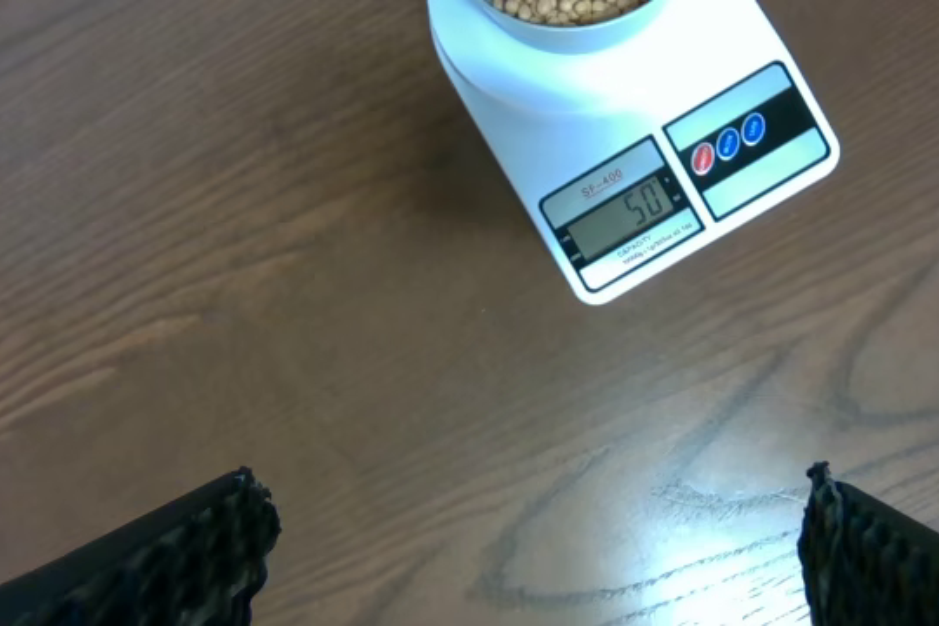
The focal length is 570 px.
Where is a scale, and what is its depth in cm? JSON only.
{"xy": [647, 113], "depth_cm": 28.2}
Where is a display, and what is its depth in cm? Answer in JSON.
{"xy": [639, 207], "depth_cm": 28.5}
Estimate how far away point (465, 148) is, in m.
0.31
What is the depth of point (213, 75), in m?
0.33
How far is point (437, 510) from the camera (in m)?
0.31
